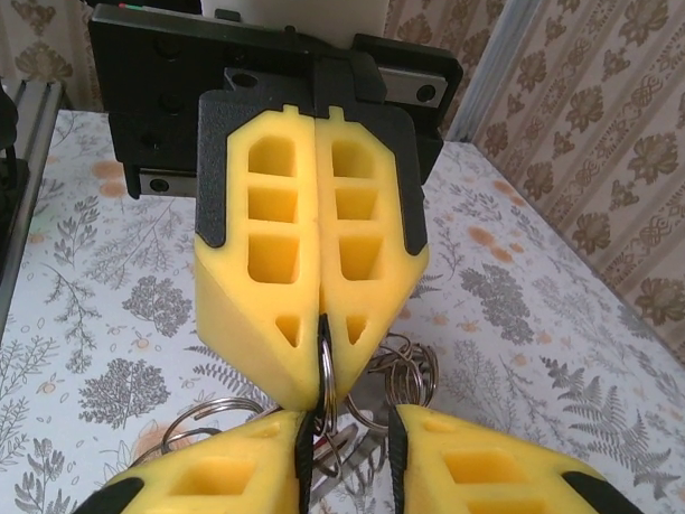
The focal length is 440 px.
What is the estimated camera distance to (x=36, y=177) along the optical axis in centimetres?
48.7

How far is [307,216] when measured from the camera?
0.306 ft

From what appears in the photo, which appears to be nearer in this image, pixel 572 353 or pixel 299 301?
pixel 299 301

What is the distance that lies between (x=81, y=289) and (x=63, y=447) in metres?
0.147

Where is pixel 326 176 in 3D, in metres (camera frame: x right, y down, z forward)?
(-0.004, -0.018, 0.098)

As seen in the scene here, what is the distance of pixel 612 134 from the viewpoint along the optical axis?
645mm

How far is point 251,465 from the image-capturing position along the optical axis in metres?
0.069

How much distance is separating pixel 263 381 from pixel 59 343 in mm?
337

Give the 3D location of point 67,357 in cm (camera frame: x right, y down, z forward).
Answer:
(-21.8, 8.0, 34.5)

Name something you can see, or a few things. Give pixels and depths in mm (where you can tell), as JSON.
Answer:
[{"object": "keyring", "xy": [328, 355]}, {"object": "silvery key", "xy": [362, 446], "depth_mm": 353}]

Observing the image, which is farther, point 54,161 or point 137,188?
point 54,161

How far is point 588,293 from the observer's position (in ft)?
1.939

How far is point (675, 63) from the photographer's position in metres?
0.567

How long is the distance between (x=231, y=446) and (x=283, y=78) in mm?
86

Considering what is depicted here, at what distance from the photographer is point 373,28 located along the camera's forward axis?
131 millimetres

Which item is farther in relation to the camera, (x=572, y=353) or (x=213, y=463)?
(x=572, y=353)

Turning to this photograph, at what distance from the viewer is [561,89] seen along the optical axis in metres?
0.725

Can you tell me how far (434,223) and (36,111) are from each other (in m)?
0.559
